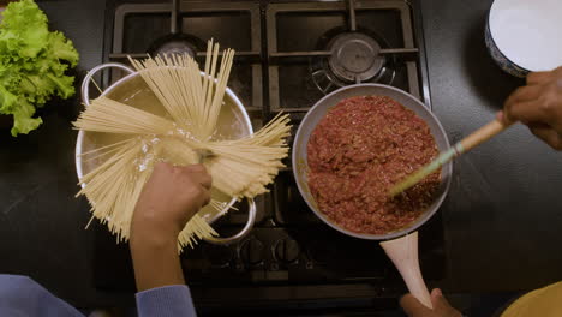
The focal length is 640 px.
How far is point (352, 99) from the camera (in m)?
1.117
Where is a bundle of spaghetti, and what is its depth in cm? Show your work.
Position in the image: (175, 142)
Endpoints: (82, 178), (286, 115)
Span in pixels = sqrt((286 - 82)^2 + (178 - 115)^2) = 214 px
Physical span ≈ 33.2 cm
Depth = focal length * physical span / span in pixels = 640 * 33.2 / 214 = 99.3 cm
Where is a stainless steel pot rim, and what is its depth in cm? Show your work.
Position in the image: (207, 216)
Endpoints: (84, 77), (255, 219)
Span in pixels = sqrt((255 - 84)^2 + (219 - 77)^2) = 222 px
Physical span ≈ 33.2 cm
Depth = focal length * physical span / span in pixels = 640 * 33.2 / 222 = 95.7 cm
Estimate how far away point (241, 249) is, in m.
1.136
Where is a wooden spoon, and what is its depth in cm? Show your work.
Position in the image: (450, 155)
Endpoints: (388, 193), (509, 124)
Span in pixels = sqrt((509 - 388)^2 + (193 - 124)^2) = 139 px
Physical span ≈ 20.3 cm
Depth = focal length * physical span / span in pixels = 640 * 20.3 / 139 = 93.5 cm
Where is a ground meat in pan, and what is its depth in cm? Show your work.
Position in the image: (370, 163)
Endpoints: (366, 96), (374, 233)
Span in pixels = sqrt((374 - 366)^2 + (233 - 96)^2) = 137 px
Physical span ≈ 23.5 cm
Depth = focal length * physical span / span in pixels = 640 * 23.5 / 137 = 109.8 cm
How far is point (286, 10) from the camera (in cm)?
122.5
